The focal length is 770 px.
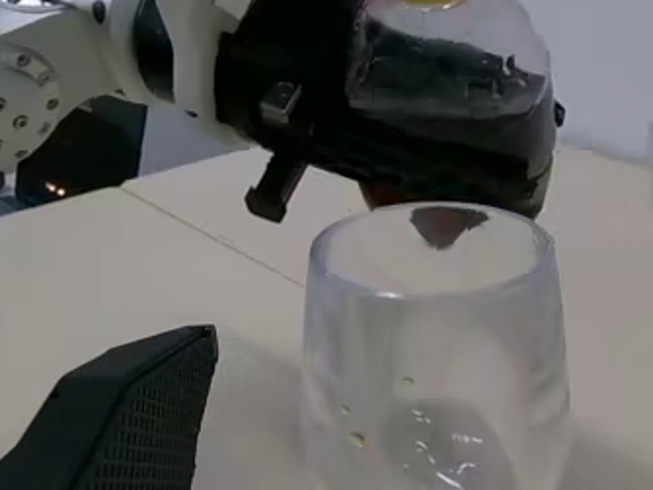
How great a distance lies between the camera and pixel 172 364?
0.087 m

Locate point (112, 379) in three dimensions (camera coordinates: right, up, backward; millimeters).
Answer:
(-21, -13, -77)

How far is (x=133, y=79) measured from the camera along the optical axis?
0.953ft

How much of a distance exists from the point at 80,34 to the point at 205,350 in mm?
217

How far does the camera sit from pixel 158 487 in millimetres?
82

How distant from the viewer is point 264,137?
10.00 inches

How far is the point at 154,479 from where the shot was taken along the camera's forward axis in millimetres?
80

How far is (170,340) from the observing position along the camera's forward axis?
0.302ft

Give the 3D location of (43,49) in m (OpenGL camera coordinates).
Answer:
(-0.098, 0.068, -0.282)

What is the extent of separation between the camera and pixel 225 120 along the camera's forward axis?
0.859 feet

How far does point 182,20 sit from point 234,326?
0.938ft

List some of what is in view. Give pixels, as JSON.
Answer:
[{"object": "drink", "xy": [445, 98]}]

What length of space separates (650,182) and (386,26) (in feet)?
1.823

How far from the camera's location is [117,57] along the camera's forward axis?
0.288 metres
